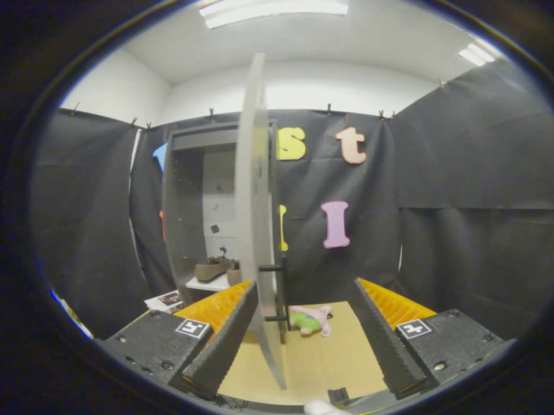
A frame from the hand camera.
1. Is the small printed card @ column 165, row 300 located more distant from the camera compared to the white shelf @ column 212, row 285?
yes
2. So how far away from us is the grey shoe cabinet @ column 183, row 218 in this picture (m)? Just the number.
0.671
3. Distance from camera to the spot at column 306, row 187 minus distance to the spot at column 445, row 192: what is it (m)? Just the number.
0.472
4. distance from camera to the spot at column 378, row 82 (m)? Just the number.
1.011
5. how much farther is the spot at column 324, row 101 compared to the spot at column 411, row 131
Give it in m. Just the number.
0.304
